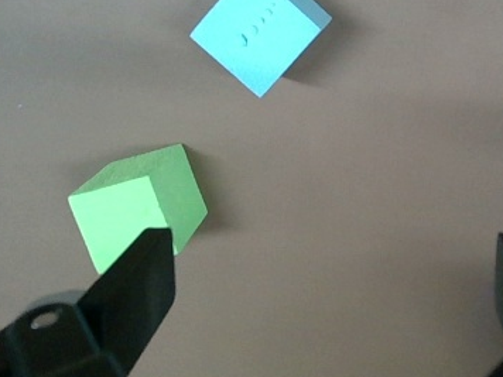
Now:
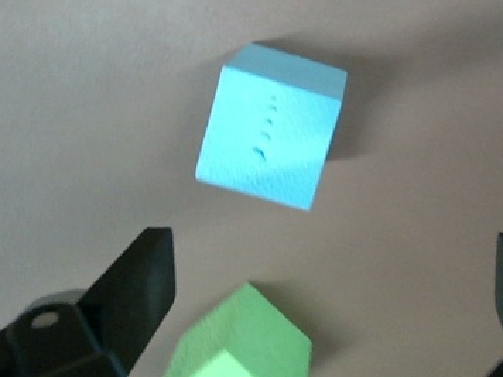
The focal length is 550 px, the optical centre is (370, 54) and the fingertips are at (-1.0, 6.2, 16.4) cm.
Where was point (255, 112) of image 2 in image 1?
[255, 8]
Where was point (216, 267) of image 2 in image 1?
[162, 122]
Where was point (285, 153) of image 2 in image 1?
[263, 49]
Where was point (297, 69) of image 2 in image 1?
out of view
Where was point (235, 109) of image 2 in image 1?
out of view
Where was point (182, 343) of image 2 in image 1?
[111, 165]
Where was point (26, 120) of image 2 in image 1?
out of view
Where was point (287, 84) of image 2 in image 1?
out of view
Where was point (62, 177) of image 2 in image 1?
out of view
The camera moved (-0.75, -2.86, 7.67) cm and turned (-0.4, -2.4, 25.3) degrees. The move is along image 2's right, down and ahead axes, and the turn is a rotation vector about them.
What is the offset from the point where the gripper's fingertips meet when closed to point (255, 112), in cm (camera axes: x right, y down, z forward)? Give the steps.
Match in image 1: (255, 8)
Lens distortion: small
Without the rotation = (255, 8) rotated by (0.4, 2.4, -25.3) degrees = (269, 53)
Shift in y = 53 - 112 = -59 px
Pixels from centre = 53 - 54 = -1 px
Depth = (focal length × move down - pixels from centre × move ahead) / shift = (550 × (-2.86) - (-1) × 7.67) / (-59) = (-1573 - (-7.67)) / (-59) = -1565.33 / (-59) = 26.5 cm
Right of the camera = (x - centre x) × depth / focal length = (255 - 370) × 26.5 / 550 = -5.5 cm
Down from the camera = (y - centre y) × depth / focal length = (112 - 54) × 26.5 / 550 = 2.8 cm
Offset = (right, down, depth) - fingertips = (-5.5, 2.8, 26.5) - (-1.0, 6.2, 16.4) = (-4.5, -3.4, 10.1) cm
Would closing now pinch that exact spot? no
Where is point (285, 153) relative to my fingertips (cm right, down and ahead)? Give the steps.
Match in image 1: (263, 49)
Lens distortion: small
Without the rotation = (263, 49) rotated by (0.4, 2.4, -25.3) degrees = (293, 86)
Shift in y = 86 - 153 = -67 px
Pixels from centre = 86 - 54 = 32 px
Depth = (focal length × move down - pixels from centre × move ahead) / shift = (550 × (-2.86) - 32 × 7.67) / (-67) = (-1573 - 245.44) / (-67) = -1818.44 / (-67) = 27.1 cm
Right of the camera = (x - centre x) × depth / focal length = (285 - 370) × 27.1 / 550 = -4.2 cm
Down from the camera = (y - centre y) × depth / focal length = (153 - 54) × 27.1 / 550 = 4.9 cm
Offset = (right, down, depth) - fingertips = (-4.2, 4.9, 27.1) - (-1.0, 6.2, 16.4) = (-3.2, -1.3, 10.7) cm
Would closing now pinch that exact spot? no
